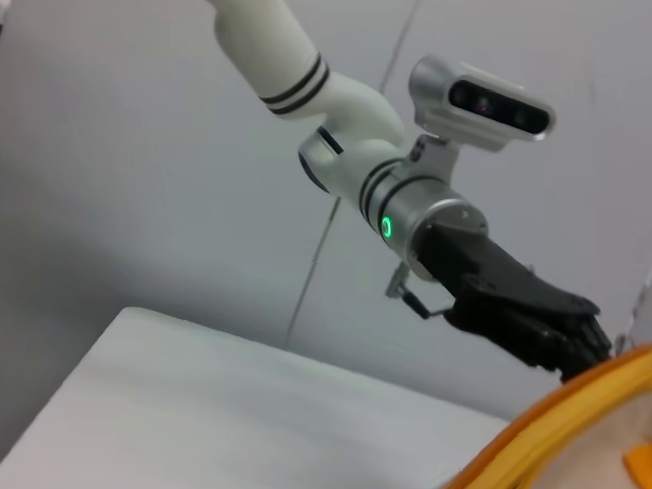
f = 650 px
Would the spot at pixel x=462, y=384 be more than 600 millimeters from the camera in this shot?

yes

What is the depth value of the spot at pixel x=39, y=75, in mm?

about 718 millimeters

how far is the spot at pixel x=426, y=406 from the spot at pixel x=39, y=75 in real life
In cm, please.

about 58.2 centimeters

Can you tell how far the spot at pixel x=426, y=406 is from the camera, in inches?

about 31.5 inches

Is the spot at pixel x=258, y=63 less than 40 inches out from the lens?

yes

